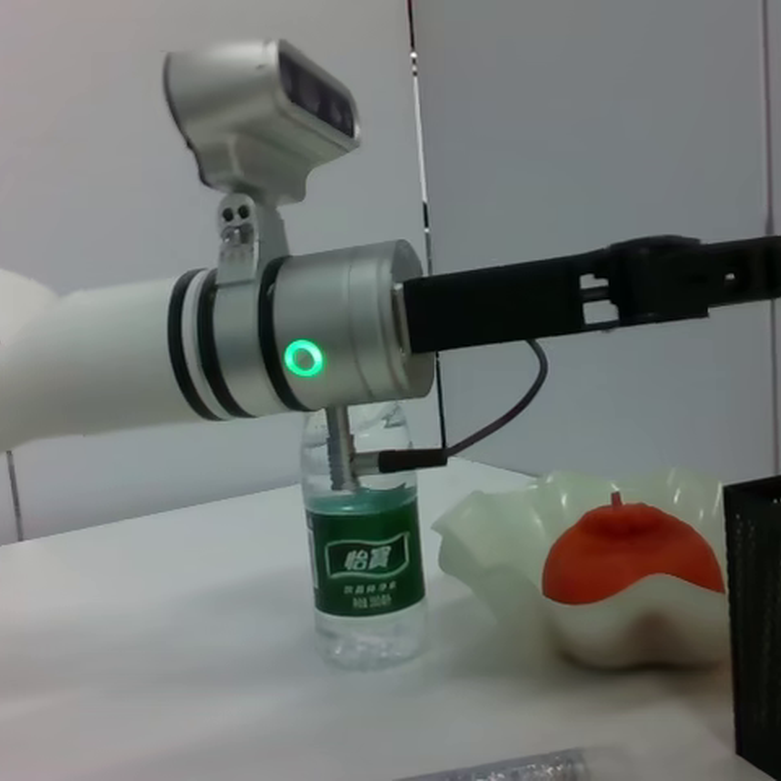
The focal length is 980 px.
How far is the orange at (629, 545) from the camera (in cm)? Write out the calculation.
Real size ≈ 7.6 cm
Endpoints: (549, 552), (705, 539)
Size in the image = √((705 − 549)² + (552 − 539)²) = 157 px
Distance = focal length × real size / size in the image = 980 × 7.6 / 157 = 47.4 cm
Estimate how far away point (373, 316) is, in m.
0.358
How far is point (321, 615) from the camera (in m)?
0.514
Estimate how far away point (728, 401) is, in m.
0.688
